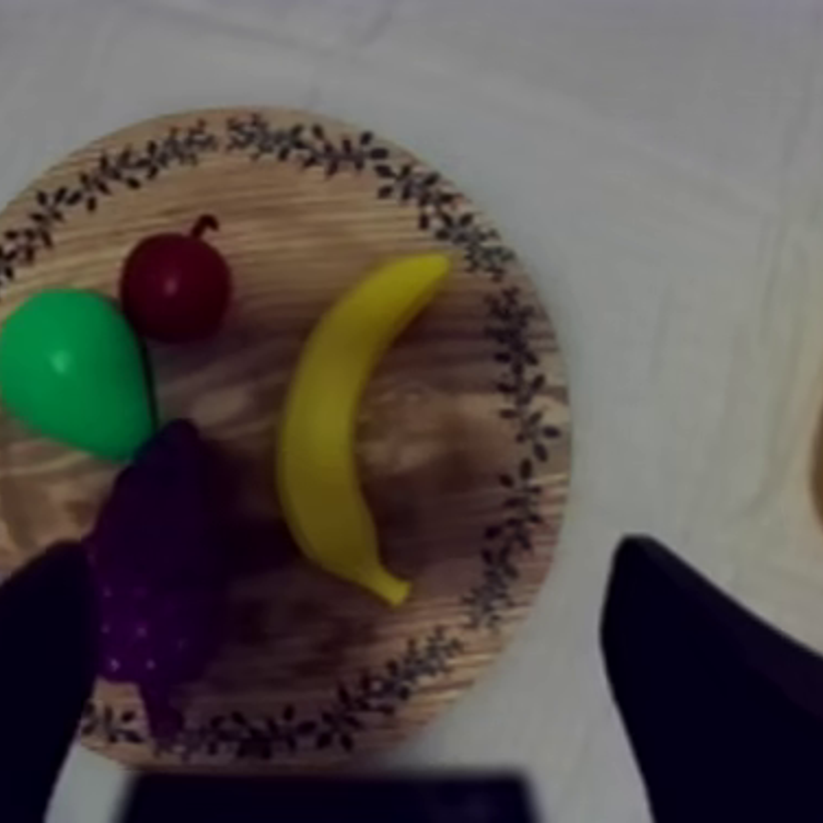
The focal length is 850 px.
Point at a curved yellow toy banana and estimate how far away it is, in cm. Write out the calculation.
Location: (338, 438)
Edges: (336, 574), (373, 270)
Apparent span = sqrt((373 - 336)^2 + (574 - 270)^2) = 306 px
True span ≈ 12.5 cm
Depth = focal length * true span / apparent span = 850 * 12.5 / 306 = 34.7 cm
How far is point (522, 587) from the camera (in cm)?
35.6
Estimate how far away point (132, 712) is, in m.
0.350
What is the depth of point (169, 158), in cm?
37.3
